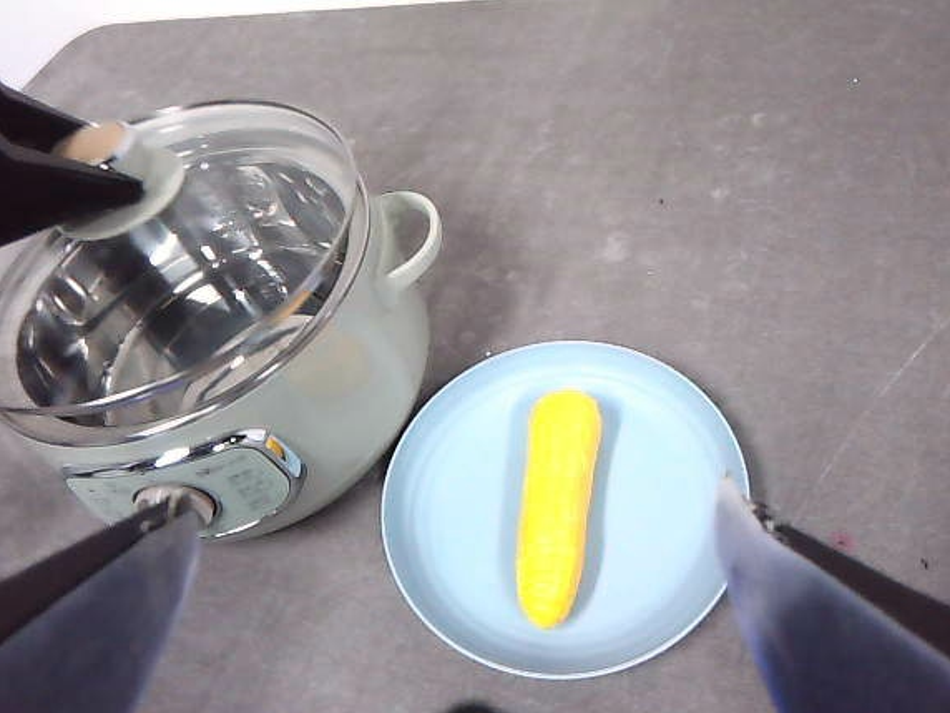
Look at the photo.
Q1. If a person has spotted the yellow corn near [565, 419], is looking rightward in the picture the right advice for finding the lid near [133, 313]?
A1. No.

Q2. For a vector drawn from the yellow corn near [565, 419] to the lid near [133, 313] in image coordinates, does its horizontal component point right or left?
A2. Left.

